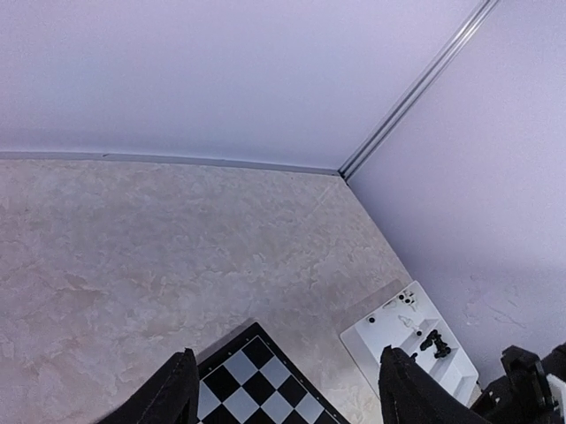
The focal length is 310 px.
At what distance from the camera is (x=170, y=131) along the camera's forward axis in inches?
19.68

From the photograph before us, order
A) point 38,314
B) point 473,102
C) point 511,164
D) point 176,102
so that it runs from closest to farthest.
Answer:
point 38,314 < point 176,102 < point 511,164 < point 473,102

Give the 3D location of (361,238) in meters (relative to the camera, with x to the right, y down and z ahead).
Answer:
(0.171, 0.057, 0.679)

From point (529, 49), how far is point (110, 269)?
910 millimetres

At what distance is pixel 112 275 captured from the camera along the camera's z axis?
0.321 metres

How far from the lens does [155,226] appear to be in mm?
402

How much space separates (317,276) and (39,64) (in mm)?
530

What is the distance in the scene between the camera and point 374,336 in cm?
48.4

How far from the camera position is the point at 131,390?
24.9 cm

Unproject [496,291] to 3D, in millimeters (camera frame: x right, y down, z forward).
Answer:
(501, 185, 603)

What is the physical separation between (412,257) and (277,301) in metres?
0.477

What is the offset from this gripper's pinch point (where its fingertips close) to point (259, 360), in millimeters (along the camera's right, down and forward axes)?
(-30, 123, 243)

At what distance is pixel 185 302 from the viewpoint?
13.96 inches

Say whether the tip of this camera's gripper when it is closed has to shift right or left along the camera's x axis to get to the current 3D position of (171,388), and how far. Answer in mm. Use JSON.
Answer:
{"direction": "left", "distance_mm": 32}

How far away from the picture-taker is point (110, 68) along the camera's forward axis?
0.352 meters

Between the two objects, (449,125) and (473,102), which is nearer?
(473,102)

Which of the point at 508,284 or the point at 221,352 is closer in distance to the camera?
the point at 221,352

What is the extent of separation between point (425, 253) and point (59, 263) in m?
0.763

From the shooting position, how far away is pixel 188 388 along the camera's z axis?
8.7cm

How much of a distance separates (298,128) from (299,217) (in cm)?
20.0

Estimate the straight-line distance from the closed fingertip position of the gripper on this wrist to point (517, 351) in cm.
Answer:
23.1

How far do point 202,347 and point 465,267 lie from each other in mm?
631

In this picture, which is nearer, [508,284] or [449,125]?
[508,284]

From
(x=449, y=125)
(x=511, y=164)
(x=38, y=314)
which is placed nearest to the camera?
(x=38, y=314)

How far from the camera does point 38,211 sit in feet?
1.005

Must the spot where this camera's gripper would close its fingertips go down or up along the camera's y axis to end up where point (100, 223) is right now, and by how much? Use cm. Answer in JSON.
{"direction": "up", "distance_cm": 3.6}

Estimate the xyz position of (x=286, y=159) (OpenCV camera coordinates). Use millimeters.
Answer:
(5, -125, 730)
